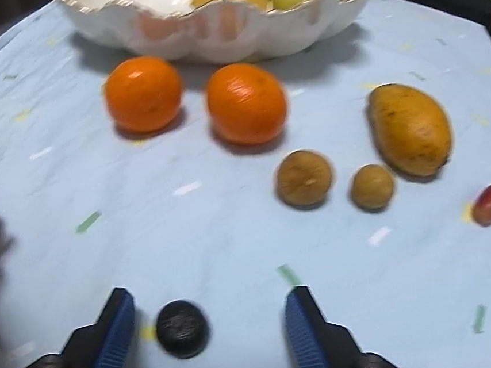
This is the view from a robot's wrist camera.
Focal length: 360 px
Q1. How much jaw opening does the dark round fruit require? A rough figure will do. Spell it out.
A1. Two centimetres

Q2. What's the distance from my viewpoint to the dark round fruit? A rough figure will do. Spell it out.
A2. Twelve centimetres

